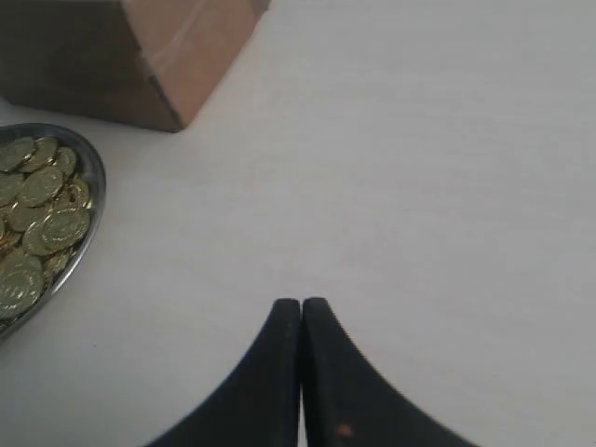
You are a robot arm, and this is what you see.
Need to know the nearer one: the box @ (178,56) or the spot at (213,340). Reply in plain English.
I'd say the spot at (213,340).
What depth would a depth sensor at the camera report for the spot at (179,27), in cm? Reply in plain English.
It's about 30.5 cm away.
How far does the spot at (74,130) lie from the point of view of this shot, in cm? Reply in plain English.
The spot at (74,130) sits about 37.0 cm away.
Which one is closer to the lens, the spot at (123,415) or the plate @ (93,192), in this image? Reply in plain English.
The spot at (123,415), it seems.
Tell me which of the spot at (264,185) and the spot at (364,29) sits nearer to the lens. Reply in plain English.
That would be the spot at (264,185).
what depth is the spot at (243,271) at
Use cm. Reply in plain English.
It's about 26.5 cm away.
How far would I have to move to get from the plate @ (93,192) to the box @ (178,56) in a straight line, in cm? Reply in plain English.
I'd say 10.8 cm.
